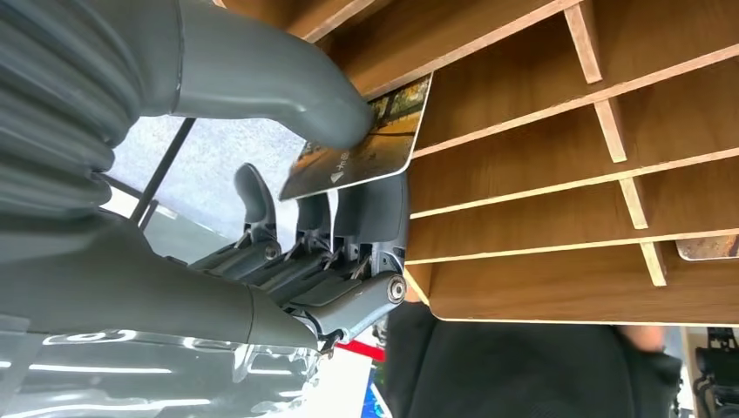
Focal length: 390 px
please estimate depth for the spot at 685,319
15.5 centimeters
